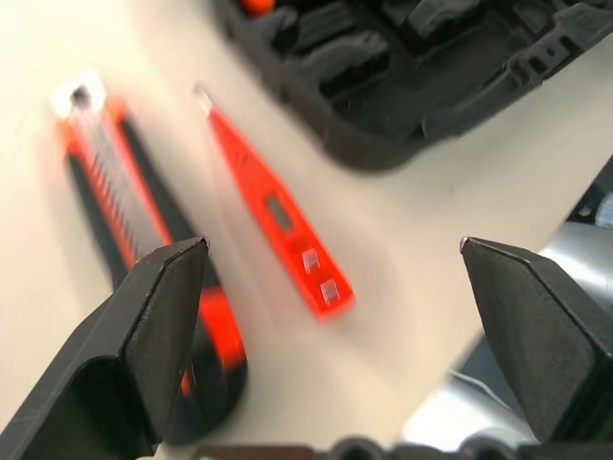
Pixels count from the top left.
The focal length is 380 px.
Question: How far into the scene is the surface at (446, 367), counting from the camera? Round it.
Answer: 15 centimetres

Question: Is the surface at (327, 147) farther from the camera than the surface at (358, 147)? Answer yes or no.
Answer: Yes

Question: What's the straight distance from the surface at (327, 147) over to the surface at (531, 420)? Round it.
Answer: 13 centimetres

